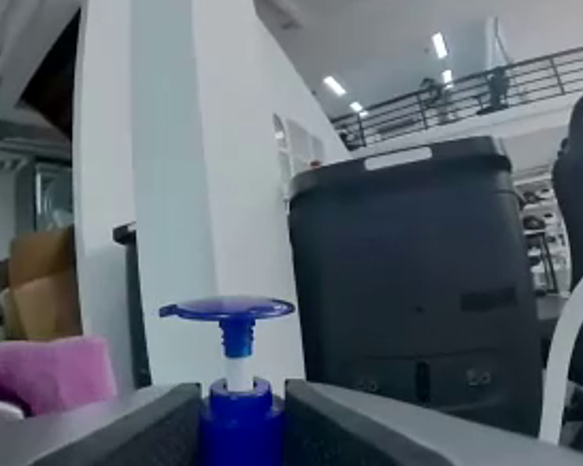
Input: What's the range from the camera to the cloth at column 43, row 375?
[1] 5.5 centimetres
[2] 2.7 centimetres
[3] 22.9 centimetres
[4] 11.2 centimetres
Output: 4
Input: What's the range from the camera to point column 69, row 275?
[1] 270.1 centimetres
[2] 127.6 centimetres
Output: 2
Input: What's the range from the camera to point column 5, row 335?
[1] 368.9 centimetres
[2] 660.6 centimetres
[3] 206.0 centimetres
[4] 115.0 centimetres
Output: 4
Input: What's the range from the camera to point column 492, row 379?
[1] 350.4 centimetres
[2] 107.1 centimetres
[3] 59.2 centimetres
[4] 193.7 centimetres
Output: 3
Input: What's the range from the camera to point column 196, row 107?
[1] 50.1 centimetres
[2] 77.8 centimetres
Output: 1
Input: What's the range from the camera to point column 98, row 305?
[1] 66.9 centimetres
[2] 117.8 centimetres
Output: 2
